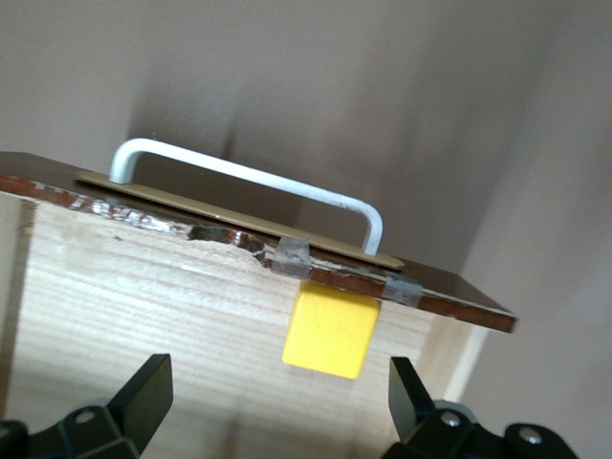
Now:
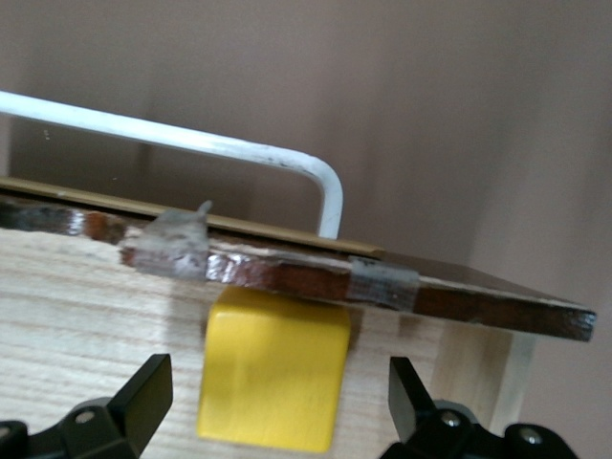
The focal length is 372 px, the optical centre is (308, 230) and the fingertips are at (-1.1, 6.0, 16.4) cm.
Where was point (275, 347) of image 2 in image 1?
[334, 318]
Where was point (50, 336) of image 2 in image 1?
[181, 292]
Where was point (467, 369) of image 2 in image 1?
[445, 340]
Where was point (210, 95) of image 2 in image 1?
[279, 115]
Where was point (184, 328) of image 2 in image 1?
[265, 296]
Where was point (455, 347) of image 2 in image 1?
[440, 327]
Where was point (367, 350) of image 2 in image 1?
[383, 322]
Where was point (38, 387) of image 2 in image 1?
[171, 323]
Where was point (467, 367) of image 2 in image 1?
[445, 339]
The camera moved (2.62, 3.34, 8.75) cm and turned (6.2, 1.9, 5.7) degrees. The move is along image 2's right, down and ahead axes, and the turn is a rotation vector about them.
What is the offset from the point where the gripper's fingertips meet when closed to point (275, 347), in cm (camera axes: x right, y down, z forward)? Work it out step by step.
Match in image 1: (334, 318)
Lens distortion: small
Without the rotation = (334, 318) rotated by (-6.2, -1.9, -5.7) degrees = (333, 359)
Parallax in x = 333 - 275 = 58 px
Pixels from centre = 333 - 308 = 25 px
Depth = (focal length * move right - pixels from centre * move ahead) / parallax = (372 * 2.62 - 25 * 8.75) / 58 = (974.64 - 218.75) / 58 = 755.89 / 58 = 13.0 cm
Right of the camera = (x - centre x) * depth / focal length = (275 - 308) * 13.0 / 372 = -1.2 cm
Down from the camera = (y - centre y) * depth / focal length = (347 - 230) * 13.0 / 372 = 4.1 cm
From the fingertips = (right, down, depth) - fingertips = (-1.2, 4.1, 13.0) - (-1.1, 6.0, 16.4) = (-0.1, -1.9, -3.4) cm
Between the fingers? no
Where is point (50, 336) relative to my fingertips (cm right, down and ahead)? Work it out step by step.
Match in image 1: (181, 292)
Lens distortion: small
Without the rotation = (181, 292) rotated by (-6.2, -1.9, -5.7) degrees = (173, 349)
Parallax in x = 173 - 50 = 123 px
Pixels from centre = 173 - 308 = -135 px
Depth = (focal length * move right - pixels from centre * move ahead) / parallax = (372 * 2.62 - (-135) * 8.75) / 123 = (974.64 - (-1181.25)) / 123 = 2155.89 / 123 = 17.5 cm
Right of the camera ≈ -12.3 cm
Down from the camera ≈ 5.1 cm
From the fingertips = (right, down, depth) - fingertips = (-12.3, 5.1, 17.5) - (-1.1, 6.0, 16.4) = (-11.2, -0.9, 1.1) cm
Between the fingers? no
